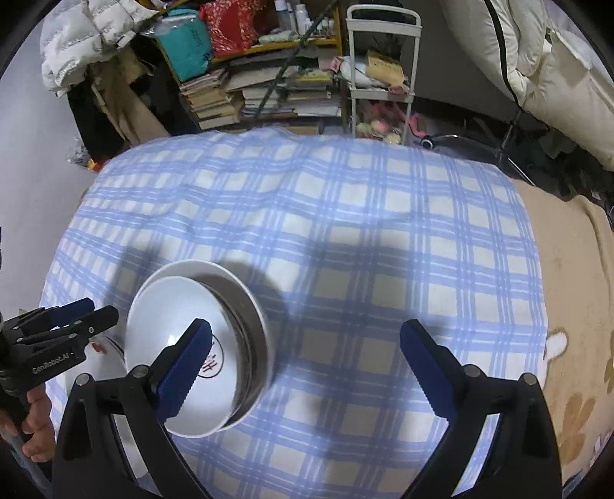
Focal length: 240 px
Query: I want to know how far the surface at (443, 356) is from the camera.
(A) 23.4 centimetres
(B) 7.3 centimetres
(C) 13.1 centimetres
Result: B
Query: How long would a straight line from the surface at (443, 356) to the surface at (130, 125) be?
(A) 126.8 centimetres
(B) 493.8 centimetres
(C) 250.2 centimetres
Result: A
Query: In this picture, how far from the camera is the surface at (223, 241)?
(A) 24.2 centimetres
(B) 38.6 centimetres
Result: A
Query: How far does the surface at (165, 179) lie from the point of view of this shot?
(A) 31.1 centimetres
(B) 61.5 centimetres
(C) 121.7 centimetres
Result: A
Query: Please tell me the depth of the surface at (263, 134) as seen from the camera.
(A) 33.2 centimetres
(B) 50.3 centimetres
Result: A
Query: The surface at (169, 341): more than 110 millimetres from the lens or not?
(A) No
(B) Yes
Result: B
